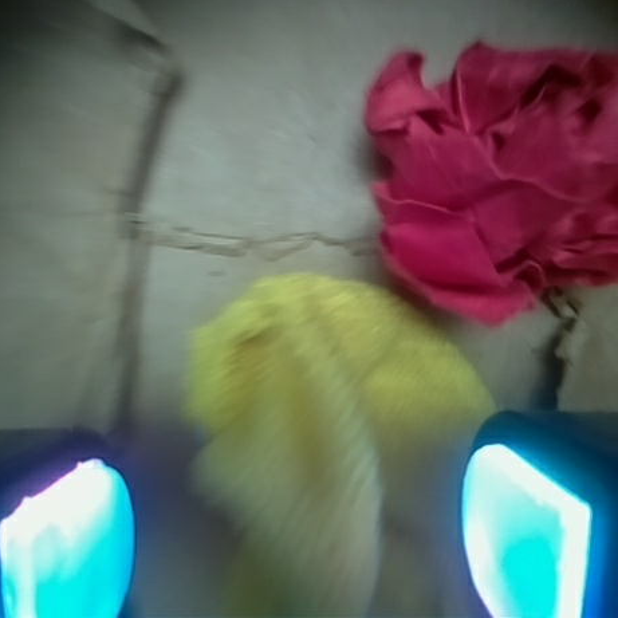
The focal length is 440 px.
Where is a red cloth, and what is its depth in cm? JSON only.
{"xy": [536, 176], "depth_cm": 6.5}
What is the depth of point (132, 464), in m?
0.107
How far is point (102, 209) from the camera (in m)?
0.103
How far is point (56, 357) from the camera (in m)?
0.104
